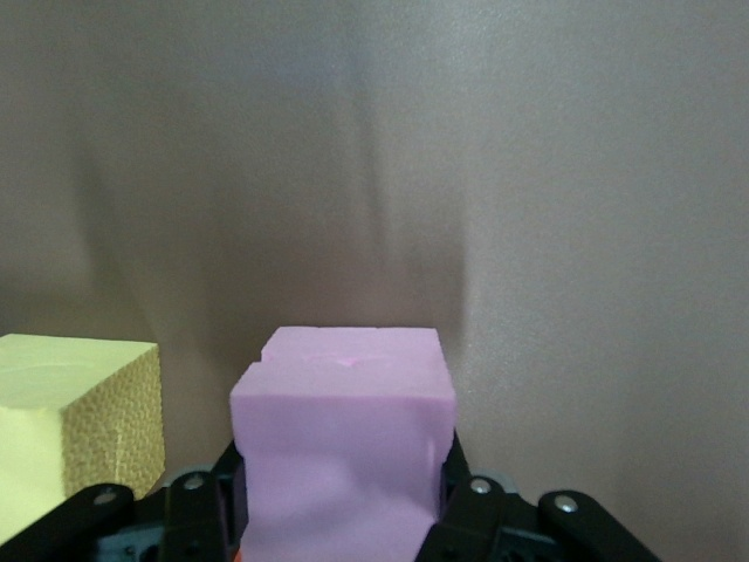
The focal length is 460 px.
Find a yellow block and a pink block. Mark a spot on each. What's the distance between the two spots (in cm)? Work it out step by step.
Yellow block: pixel (82, 426), depth ~ 13.9 cm
Pink block: pixel (344, 410), depth ~ 12.2 cm
Offset in the image plane ~ 8.3 cm
Depth offset = 13.9 - 12.2 = 1.7 cm
Total distance = sqrt(offset in the image plane**2 + depth offset**2) = sqrt(8.3**2 + 1.7**2) = 8.5 cm
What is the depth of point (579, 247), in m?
0.171
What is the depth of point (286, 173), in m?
0.169
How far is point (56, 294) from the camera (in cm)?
18.2
